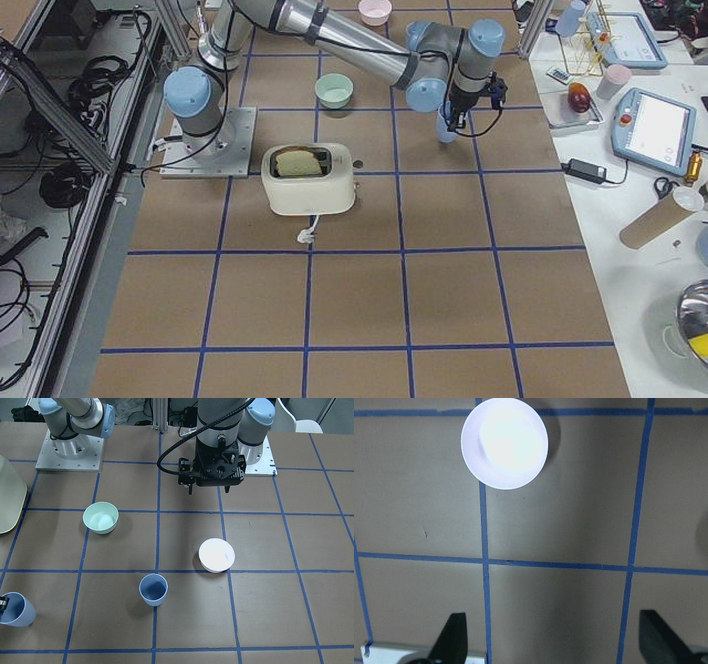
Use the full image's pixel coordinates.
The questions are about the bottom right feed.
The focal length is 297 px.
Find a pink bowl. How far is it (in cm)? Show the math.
Position in the image: (504, 441)
Opposite edges: (460, 443), (548, 443)
Apparent size = 548 - 460 = 88 px
Actual size ≈ 12.2 cm
Depth = focal length · actual size / apparent size = 297 · 12.2 / 88 = 41.2 cm
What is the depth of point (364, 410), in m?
0.456
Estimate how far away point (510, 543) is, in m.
0.506
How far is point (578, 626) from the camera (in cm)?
55.0
